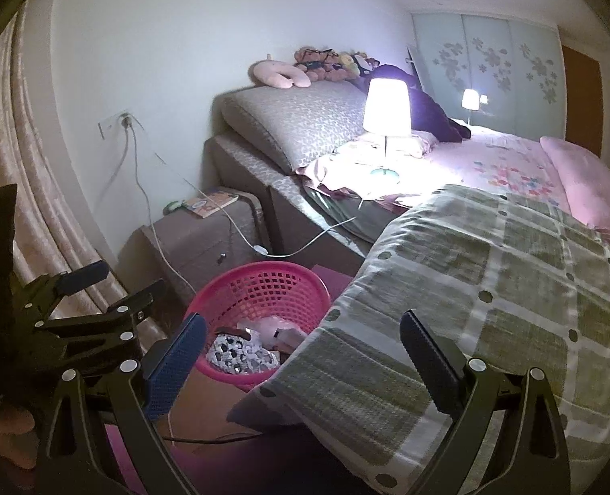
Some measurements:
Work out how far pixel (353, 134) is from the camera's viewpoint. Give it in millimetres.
1175
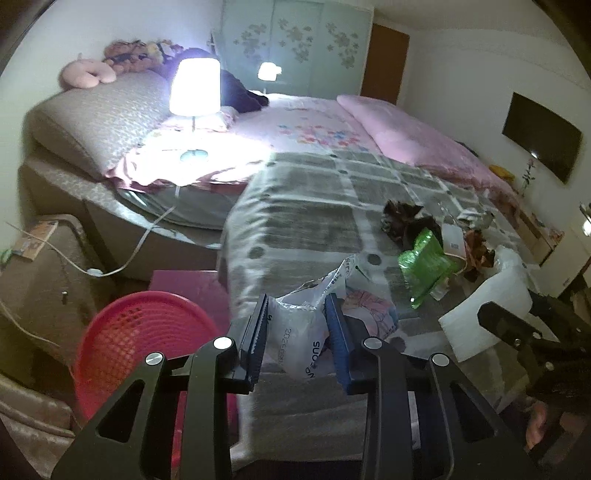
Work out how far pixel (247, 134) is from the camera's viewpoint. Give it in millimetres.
913
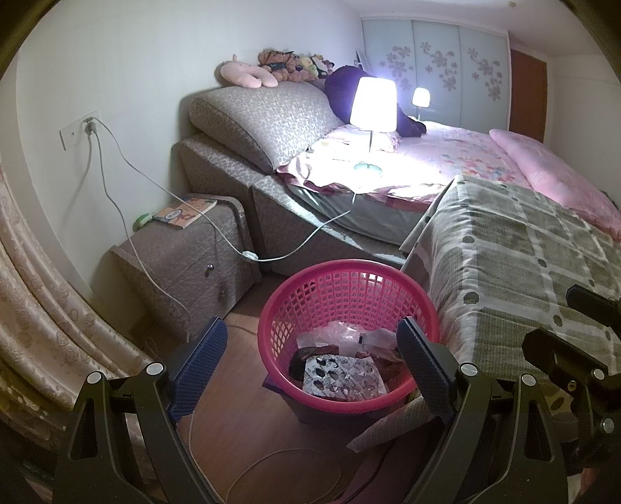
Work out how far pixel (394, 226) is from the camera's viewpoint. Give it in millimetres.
757
